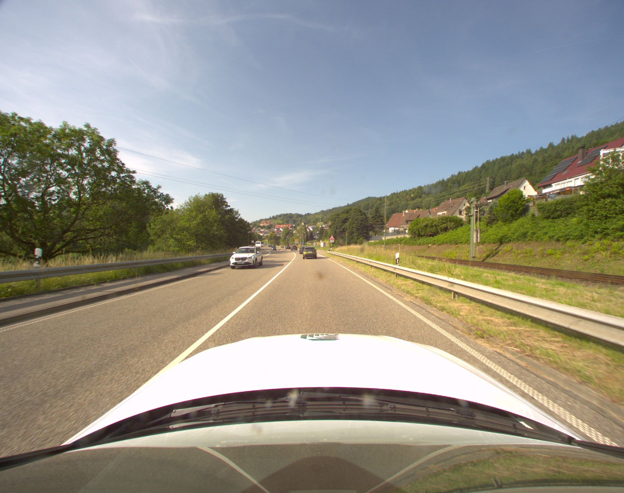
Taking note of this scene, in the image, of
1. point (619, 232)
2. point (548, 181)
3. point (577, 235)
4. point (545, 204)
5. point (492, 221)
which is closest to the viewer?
point (619, 232)

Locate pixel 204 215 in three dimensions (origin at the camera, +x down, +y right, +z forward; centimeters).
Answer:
(-384, -1481, 3085)

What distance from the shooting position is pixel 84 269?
8553 millimetres

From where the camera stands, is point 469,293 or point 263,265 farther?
point 263,265

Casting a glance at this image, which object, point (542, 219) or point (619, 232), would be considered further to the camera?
point (542, 219)

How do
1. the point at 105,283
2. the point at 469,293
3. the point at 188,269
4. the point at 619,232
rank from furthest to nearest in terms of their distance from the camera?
the point at 619,232 → the point at 188,269 → the point at 105,283 → the point at 469,293

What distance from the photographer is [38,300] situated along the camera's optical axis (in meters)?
6.38

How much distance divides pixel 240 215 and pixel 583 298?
217 ft

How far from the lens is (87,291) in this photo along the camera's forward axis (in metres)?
7.69

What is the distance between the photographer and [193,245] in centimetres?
3006

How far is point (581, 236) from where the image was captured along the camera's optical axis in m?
20.9

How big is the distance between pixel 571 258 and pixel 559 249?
2713 millimetres

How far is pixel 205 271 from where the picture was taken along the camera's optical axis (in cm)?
1474

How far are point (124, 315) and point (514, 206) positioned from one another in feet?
137

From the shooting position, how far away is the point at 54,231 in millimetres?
19968

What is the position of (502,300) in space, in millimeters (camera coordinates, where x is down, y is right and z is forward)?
(948, 3222, 4053)

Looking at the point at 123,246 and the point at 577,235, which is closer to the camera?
the point at 577,235

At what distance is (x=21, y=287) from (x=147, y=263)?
5.29m

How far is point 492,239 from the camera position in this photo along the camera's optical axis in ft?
105

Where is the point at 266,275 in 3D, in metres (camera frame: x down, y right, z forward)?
(1.62, -2.65, 12.42)

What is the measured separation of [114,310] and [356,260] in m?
14.5

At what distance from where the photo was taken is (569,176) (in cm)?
3757

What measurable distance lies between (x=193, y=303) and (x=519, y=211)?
134ft
